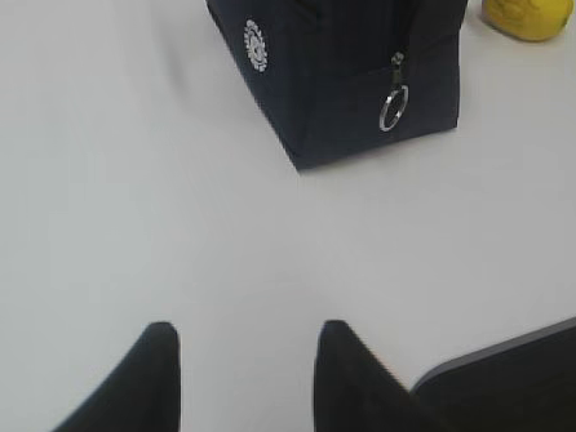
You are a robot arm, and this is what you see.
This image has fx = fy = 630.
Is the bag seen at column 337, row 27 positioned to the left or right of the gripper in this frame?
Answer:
right
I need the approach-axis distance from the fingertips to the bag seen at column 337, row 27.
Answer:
10.7 inches
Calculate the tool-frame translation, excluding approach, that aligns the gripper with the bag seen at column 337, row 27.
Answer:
right by 2.2 inches, up by 1.4 inches
